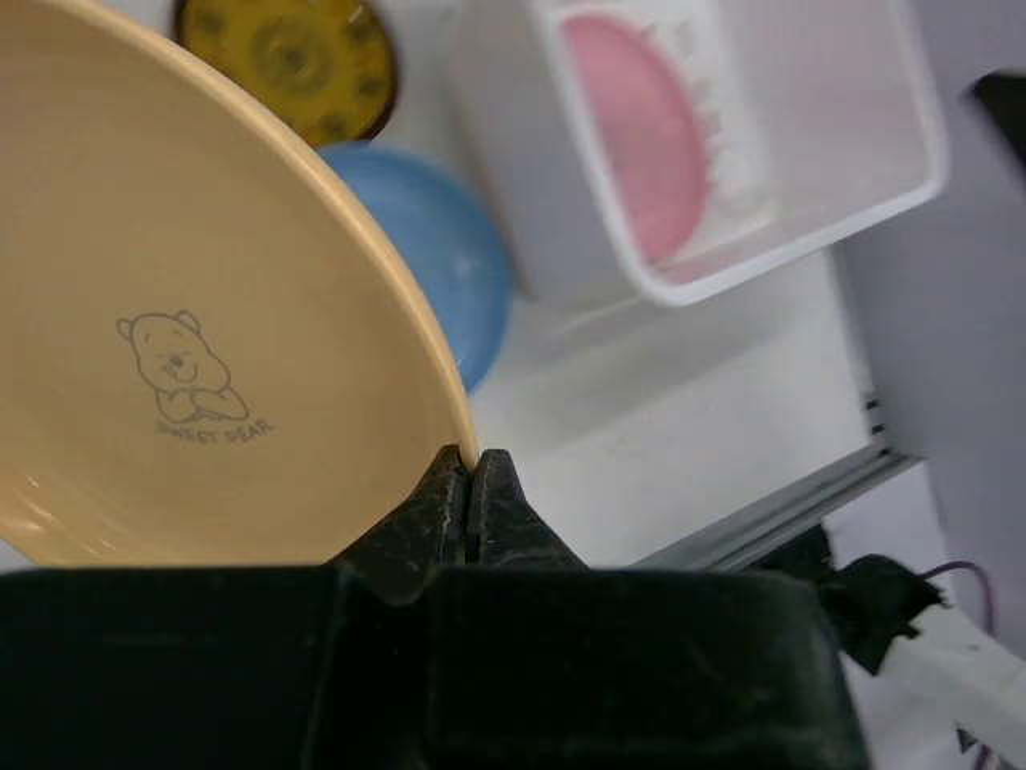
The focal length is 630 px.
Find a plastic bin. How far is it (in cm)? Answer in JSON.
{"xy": [828, 143], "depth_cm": 55.6}
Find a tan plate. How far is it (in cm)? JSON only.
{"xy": [230, 377], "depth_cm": 16.4}
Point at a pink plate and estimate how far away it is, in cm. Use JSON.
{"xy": [653, 140], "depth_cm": 54.2}
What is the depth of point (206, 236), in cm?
14.1
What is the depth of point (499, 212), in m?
0.489
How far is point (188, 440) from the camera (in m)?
0.181
